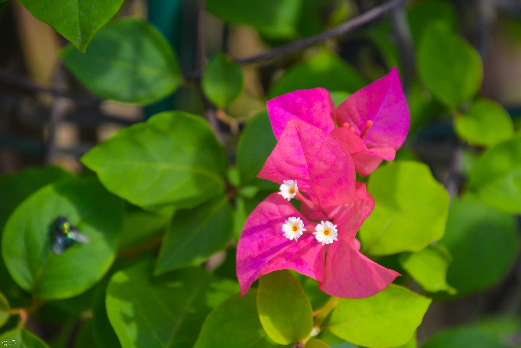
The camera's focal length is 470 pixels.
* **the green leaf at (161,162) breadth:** 3.5 cm
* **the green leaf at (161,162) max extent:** 5.4 cm
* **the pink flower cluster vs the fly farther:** the fly
